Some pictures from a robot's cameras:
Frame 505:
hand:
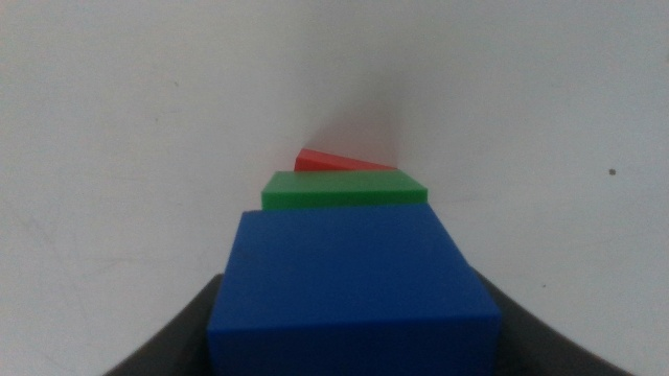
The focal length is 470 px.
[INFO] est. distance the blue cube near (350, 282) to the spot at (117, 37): 17.9 cm
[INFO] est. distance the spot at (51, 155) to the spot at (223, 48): 10.0 cm
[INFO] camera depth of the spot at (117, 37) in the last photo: 22.5 cm
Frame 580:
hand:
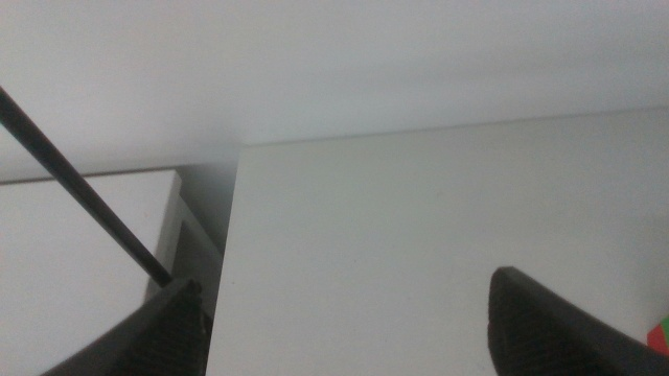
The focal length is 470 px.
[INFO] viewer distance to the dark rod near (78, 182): 41.2 cm
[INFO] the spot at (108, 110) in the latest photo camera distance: 65.5 cm
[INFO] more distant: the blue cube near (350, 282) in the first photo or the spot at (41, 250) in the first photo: the spot at (41, 250) in the first photo
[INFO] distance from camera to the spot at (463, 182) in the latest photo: 63.6 cm
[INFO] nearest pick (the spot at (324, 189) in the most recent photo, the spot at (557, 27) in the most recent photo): the spot at (557, 27) in the most recent photo
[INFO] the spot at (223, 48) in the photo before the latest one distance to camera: 22.6 cm
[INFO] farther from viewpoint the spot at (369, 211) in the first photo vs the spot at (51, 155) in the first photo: the spot at (51, 155) in the first photo
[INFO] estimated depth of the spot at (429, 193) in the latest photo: 63.4 cm
